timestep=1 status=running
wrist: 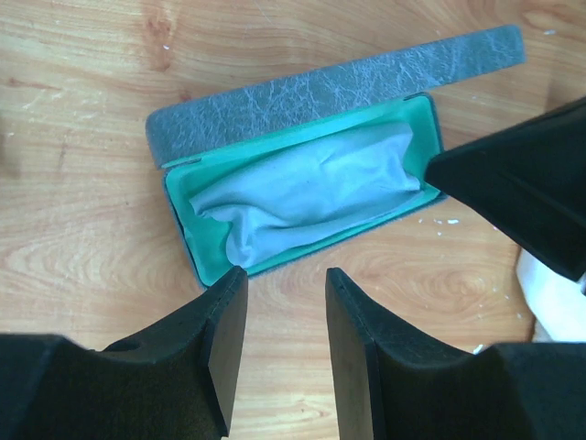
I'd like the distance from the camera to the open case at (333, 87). 0.139 meters.
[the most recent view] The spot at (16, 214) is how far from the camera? 0.181 meters.
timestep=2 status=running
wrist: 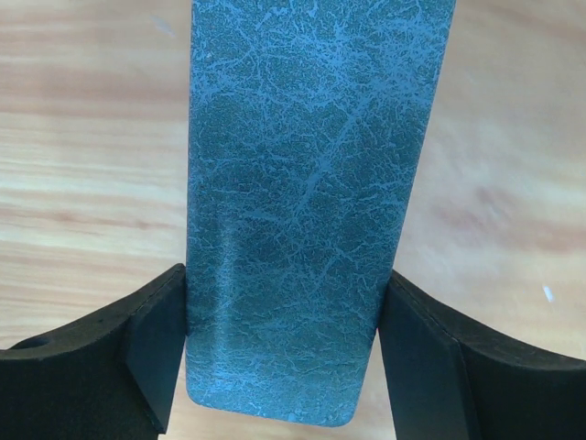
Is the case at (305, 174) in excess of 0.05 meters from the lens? Yes.
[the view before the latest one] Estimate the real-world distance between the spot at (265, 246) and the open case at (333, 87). 0.099 meters.
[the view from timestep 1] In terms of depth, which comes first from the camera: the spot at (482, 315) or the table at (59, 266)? The table at (59, 266).
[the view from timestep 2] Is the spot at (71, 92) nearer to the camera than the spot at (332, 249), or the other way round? The spot at (332, 249).
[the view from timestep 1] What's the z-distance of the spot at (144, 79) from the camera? 0.194 meters.
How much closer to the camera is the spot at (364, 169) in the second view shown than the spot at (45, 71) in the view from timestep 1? 0.071 meters.
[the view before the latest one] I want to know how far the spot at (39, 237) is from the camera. 0.185 meters.
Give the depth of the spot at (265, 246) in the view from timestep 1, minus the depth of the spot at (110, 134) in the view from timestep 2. 0.040 meters.
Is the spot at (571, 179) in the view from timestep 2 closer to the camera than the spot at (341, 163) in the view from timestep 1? Yes.
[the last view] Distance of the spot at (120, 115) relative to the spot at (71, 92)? 0.023 meters.
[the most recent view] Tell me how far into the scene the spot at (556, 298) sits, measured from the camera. 0.181 meters.
